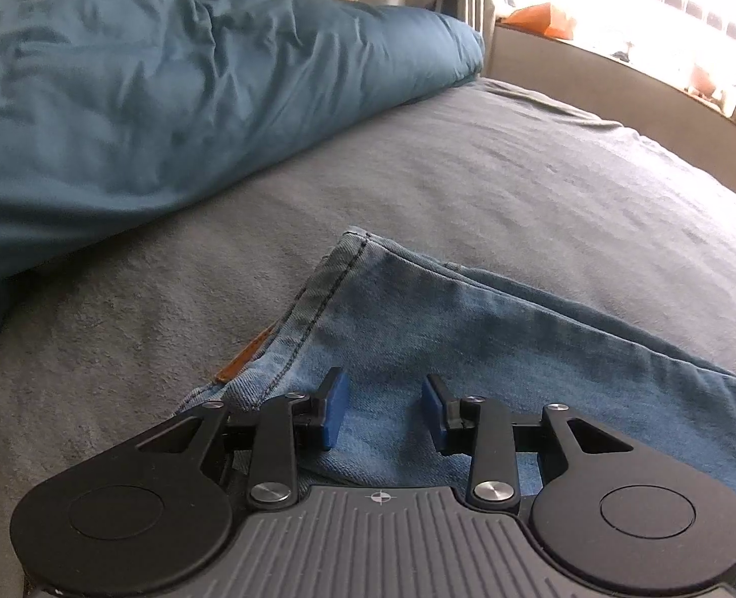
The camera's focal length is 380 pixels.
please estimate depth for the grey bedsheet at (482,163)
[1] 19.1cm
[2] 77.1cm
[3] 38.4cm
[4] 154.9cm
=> [3] 38.4cm
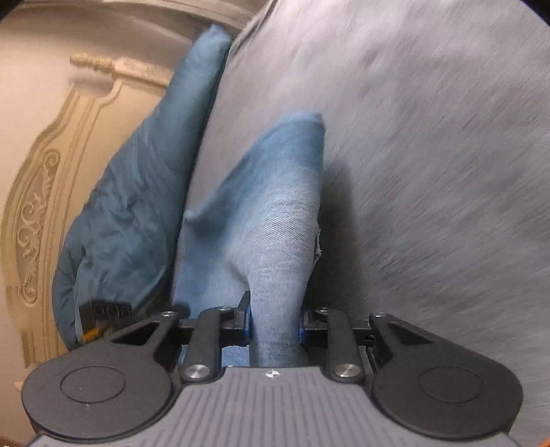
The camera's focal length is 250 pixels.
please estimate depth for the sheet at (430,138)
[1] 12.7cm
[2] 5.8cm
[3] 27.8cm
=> [1] 12.7cm
